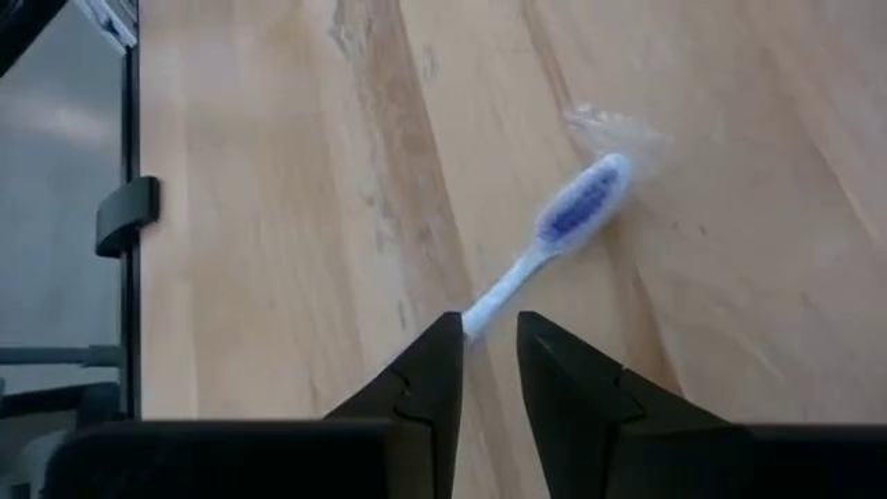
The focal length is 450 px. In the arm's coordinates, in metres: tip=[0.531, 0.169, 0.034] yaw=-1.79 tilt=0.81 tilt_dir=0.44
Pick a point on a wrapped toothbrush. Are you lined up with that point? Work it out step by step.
Wrapped toothbrush: at (546, 248)
Where the gripper would land if it went straight down: (528, 334)
Gap right in the image ≈ 0.007 m
Gap up in the image ≈ 0.024 m
Image right, in the arm's axes = (cos(yaw), sin(yaw)) = (cos(-1.79), sin(-1.79)) = (-0.217, -0.976)
Image up, in the arm's axes = (-sin(yaw), cos(yaw)) = (0.976, -0.217)
Move = gap right × image right + gap up × image up = 0.007 × (-0.217, -0.976) + 0.024 × (0.976, -0.217) = (0.022, -0.012) m
Target = tip + move = (0.531, 0.169) + (0.022, -0.012) = (0.553, 0.157) m
Length of the move = √(0.022² + (-0.012)²) = 0.025 m
Lined up (within 0.02 m)? 0.025 ≥ 0.02, so no
